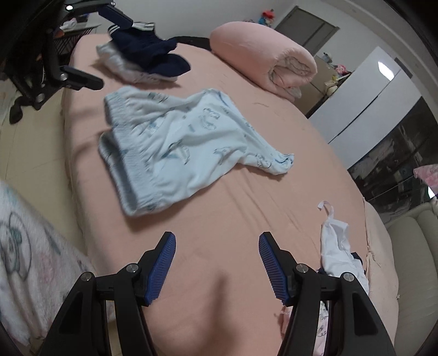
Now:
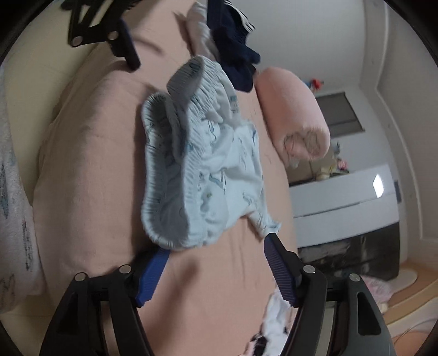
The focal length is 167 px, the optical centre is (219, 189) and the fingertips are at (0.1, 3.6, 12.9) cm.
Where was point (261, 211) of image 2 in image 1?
[258, 152]
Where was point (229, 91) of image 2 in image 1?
[142, 96]
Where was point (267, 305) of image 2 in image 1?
[321, 236]
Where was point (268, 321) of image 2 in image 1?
[327, 254]
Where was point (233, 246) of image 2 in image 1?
[234, 196]
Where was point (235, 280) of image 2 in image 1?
[251, 225]
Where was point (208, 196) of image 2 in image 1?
[160, 171]
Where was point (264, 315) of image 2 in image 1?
[320, 248]
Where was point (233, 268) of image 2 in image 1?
[245, 215]
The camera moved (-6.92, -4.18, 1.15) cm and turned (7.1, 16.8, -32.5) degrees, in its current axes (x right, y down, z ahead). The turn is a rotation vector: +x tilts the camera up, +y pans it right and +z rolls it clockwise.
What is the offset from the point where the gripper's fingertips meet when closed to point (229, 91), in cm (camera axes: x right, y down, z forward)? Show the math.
In image 1: (142, 96)
Lens distortion: large, but it has little effect on this depth
Corrected for the turn = (142, 96) rotated by (-7.1, -16.8, 32.5) degrees = (150, 69)
Disparity in x = 150 - 229 = -79 px
Pixels from centre = 150 - 219 = -69 px
Depth = (focal length × move right - pixels from centre × move ahead) / disparity = (167 × (-6.92) - (-69) × 1.15) / (-79) = (-1155.64 - (-79.35)) / (-79) = -1076.29 / (-79) = 13.6 cm
Right of the camera ≈ 1.0 cm
Down from the camera ≈ -9.0 cm
From the fingertips = (right, down, depth) - fingertips = (1.0, -9.0, 13.6) - (0.1, 3.6, 12.9) = (0.9, -12.6, 0.7) cm
Is that point where the fingertips would close? no
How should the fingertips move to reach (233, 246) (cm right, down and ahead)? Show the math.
In image 1: (234, 196)
Lens distortion: small
Corrected for the turn = (234, 196) rotated by (-7.1, -16.8, 32.5) degrees = (175, 210)
Disparity in x = 175 - 233 = -58 px
Pixels from centre = 175 - 219 = -44 px
Depth = (focal length × move right - pixels from centre × move ahead) / disparity = (167 × (-6.92) - (-44) × 1.15) / (-58) = (-1155.64 - (-50.6)) / (-58) = -1105.04 / (-58) = 19.1 cm
Right of the camera ≈ 1.7 cm
Down from the camera ≈ 6.8 cm
From the fingertips = (right, down, depth) - fingertips = (1.7, 6.8, 19.1) - (0.1, 3.6, 12.9) = (1.6, 3.2, 6.2) cm
Is that point where the fingertips would close? no
